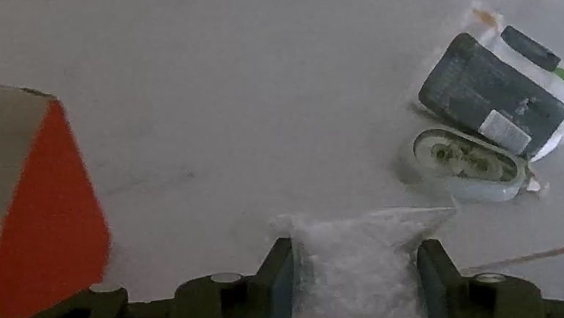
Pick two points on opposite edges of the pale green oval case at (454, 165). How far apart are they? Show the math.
Physical size ≈ 7.4 cm
Edges: (411, 147), (520, 193)
Apparent size = √((520 - 411)² + (193 - 147)²) = 118 px
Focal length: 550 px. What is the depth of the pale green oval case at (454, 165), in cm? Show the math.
Depth = focal length × physical size / apparent size = 550 × 7.4 / 118 = 34.5 cm
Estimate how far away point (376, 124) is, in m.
0.369
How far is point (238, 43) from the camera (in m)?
0.408
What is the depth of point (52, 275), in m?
0.196
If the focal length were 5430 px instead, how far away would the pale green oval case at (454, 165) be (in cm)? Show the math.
Depth = focal length × physical size / apparent size = 5430 × 7.4 / 118 = 340.5 cm
